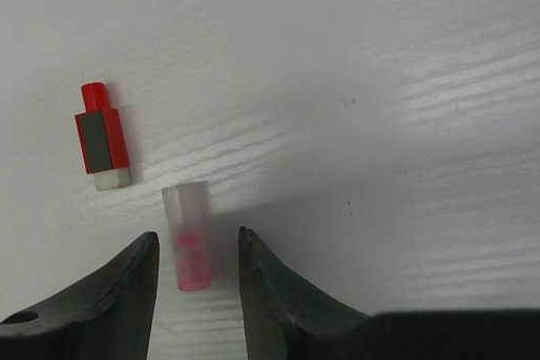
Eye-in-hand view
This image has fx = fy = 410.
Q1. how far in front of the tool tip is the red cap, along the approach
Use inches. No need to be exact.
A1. 2 inches

